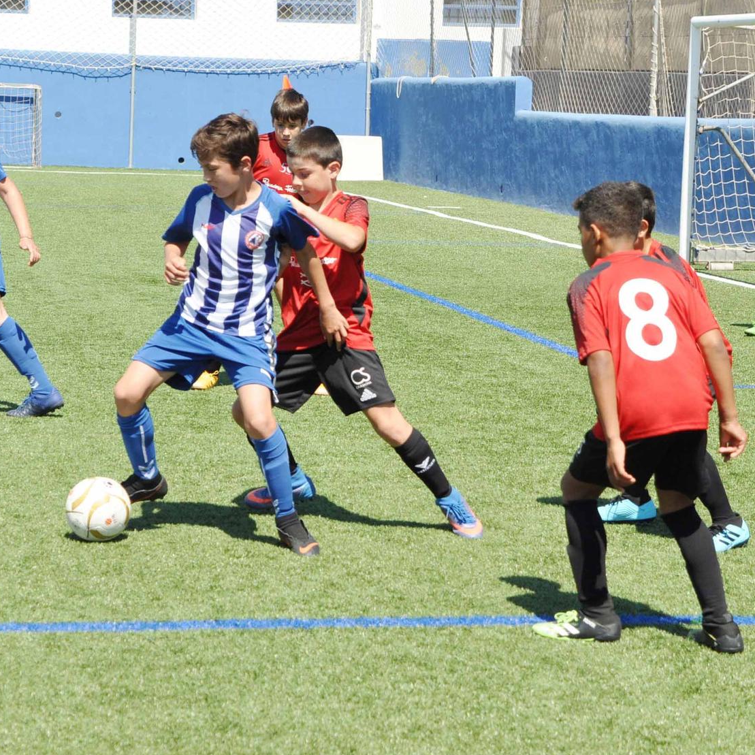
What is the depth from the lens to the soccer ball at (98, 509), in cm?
496.9
